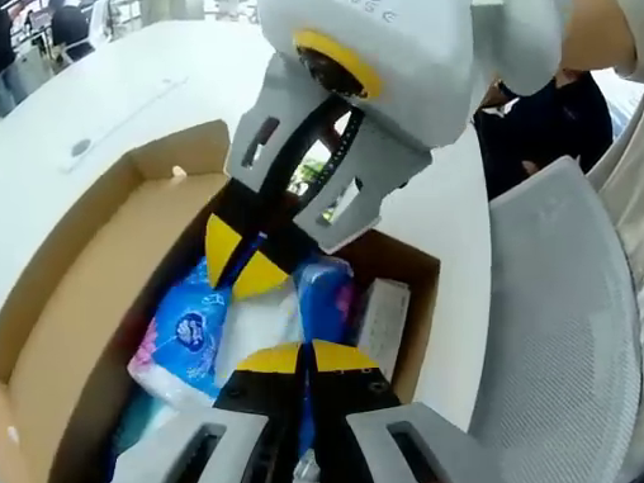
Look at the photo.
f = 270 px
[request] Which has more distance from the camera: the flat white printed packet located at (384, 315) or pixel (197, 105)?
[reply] Pixel (197, 105).
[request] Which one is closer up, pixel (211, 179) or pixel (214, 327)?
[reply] Pixel (214, 327).
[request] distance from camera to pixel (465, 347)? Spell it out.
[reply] Two hundred twenty-seven millimetres.
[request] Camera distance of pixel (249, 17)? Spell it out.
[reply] Two thousand five hundred ninety-nine millimetres.
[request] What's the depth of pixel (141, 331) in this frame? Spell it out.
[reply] One hundred twenty-four millimetres.
